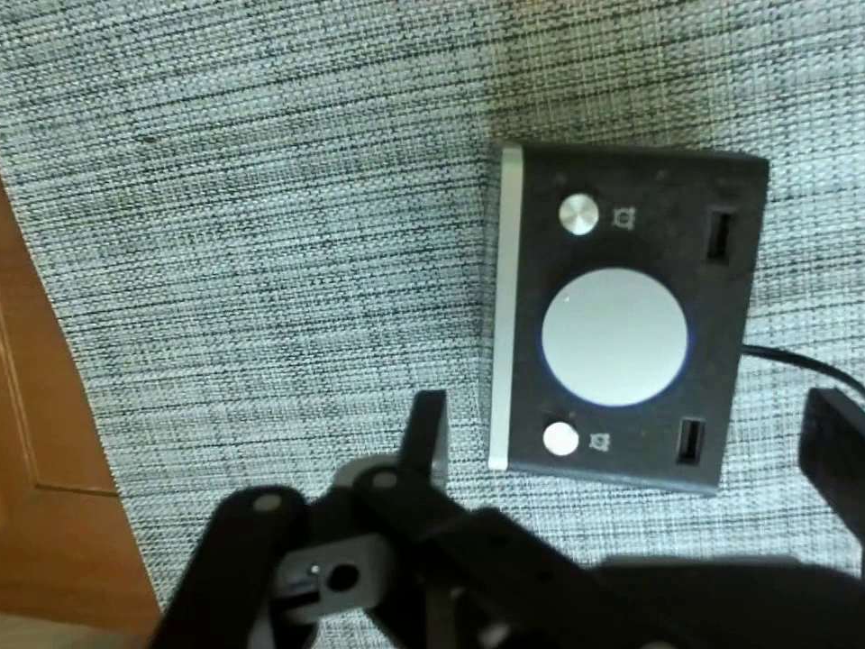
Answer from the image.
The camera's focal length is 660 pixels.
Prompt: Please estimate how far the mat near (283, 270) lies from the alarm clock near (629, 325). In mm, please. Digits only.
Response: 146

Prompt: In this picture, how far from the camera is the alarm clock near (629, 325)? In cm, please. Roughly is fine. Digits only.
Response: 18

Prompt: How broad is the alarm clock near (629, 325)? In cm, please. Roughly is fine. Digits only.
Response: 7

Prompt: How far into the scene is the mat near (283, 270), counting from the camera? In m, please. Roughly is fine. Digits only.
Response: 0.26

